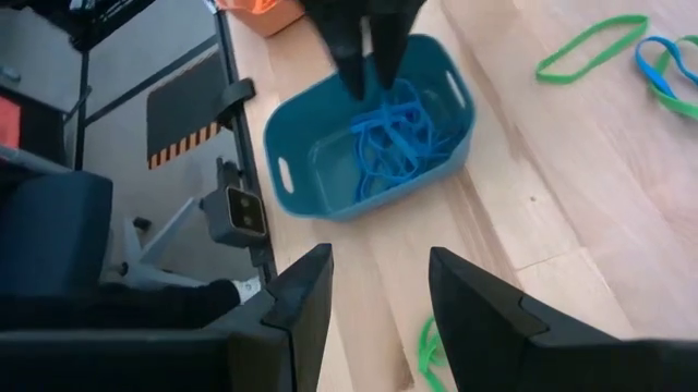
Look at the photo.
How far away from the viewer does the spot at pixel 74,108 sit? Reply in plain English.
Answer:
The spot at pixel 74,108 is at a depth of 223.0 cm.
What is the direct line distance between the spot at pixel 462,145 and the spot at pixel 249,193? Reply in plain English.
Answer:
From the spot at pixel 462,145 to the spot at pixel 249,193 it is 19.7 cm.
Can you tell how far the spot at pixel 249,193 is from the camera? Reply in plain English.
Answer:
The estimated depth of the spot at pixel 249,193 from the camera is 32.8 cm.
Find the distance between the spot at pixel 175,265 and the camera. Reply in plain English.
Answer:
From the viewpoint of this photo, the spot at pixel 175,265 is 143.6 cm away.
